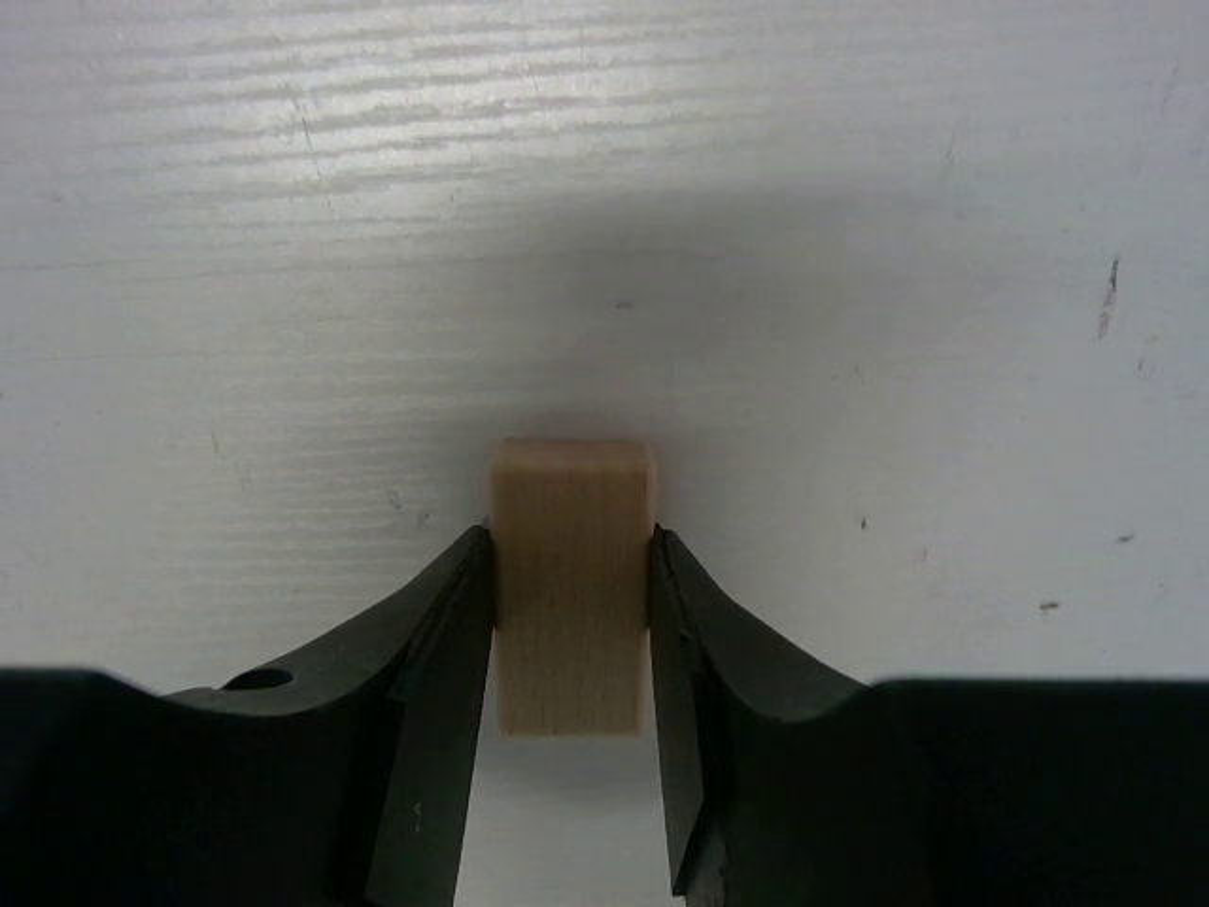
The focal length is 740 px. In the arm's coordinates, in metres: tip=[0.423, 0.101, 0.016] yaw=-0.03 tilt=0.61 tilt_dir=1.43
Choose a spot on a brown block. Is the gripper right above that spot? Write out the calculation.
Brown block: at (573, 501)
Where the gripper would land: (573, 547)
Gap right in the picture ≈ 0.000 m
Gap up in the picture ≈ 0.014 m
Picture right, in the arm's axes = (cos(yaw), sin(yaw)) = (cos(-0.03), sin(-0.03)) = (1.000, -0.030)
Picture up, in the arm's axes = (-sin(yaw), cos(yaw)) = (0.030, 1.000)
Move = gap right × picture right + gap up × picture up = 0.000 × (1.000, -0.030) + 0.014 × (0.030, 1.000) = (0.000, 0.014) m
New position = tip + move = (0.423, 0.101) + (0.000, 0.014) = (0.423, 0.115) m
Length of the move = √(0.000² + 0.014²) = 0.014 m
Lined up (within 0.02 m)? 0.014 < 0.02, so yes
